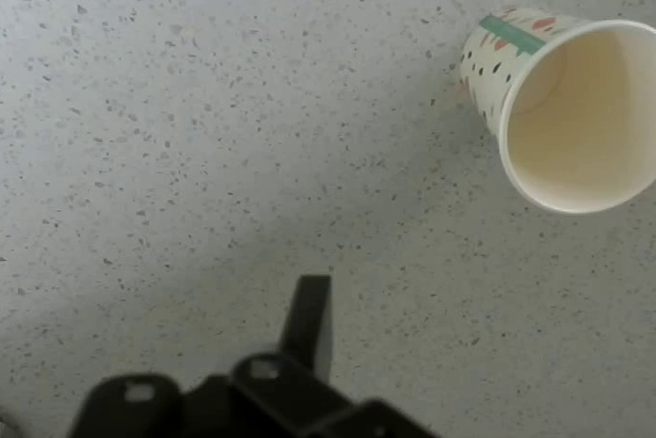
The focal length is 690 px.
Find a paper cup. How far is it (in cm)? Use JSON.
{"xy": [580, 118], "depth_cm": 37.4}
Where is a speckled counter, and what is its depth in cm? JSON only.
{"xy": [108, 122], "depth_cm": 36.9}
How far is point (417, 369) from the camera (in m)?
0.49
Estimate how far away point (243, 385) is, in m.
0.11
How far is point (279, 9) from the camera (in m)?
0.36
